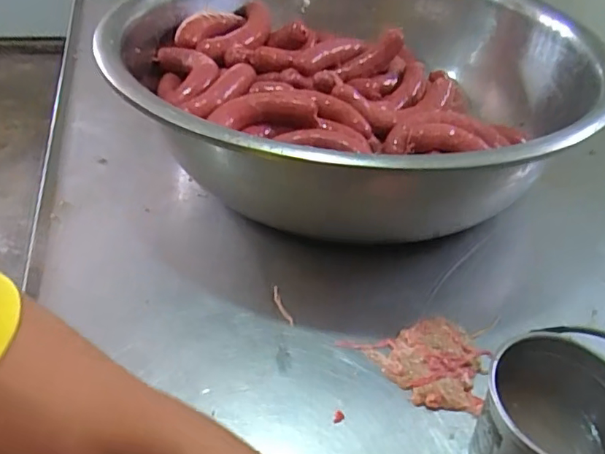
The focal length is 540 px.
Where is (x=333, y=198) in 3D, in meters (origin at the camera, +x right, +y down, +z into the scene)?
(0.042, -0.038, 0.716)

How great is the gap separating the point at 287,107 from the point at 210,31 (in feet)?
0.98

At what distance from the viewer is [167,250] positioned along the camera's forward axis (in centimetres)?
78.1

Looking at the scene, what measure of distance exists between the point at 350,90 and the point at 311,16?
0.37m

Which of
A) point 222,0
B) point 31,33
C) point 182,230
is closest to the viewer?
point 182,230

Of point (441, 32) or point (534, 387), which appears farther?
point (441, 32)

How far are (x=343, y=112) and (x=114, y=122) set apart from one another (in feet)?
1.37

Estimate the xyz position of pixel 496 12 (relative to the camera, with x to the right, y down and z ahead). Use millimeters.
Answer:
(351, -388, 963)

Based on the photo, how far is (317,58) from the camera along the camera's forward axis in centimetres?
89.7

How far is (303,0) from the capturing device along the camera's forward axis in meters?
1.09

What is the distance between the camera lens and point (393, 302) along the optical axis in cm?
71.1

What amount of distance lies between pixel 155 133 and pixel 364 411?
1.891 ft

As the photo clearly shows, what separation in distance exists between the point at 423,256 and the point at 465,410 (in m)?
0.24

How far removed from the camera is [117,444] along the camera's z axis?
239 mm

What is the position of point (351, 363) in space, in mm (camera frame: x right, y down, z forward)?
(58, 161, 621)

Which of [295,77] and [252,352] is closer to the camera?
[252,352]

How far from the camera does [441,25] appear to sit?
3.495 ft

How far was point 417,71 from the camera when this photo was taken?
100.7 cm

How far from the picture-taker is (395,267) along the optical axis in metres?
0.74

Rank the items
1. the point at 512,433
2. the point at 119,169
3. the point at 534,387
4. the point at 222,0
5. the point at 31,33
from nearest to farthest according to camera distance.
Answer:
the point at 512,433, the point at 534,387, the point at 119,169, the point at 222,0, the point at 31,33

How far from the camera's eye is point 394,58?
972 mm

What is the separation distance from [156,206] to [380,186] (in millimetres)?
372

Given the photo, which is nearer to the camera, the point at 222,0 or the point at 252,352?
the point at 252,352
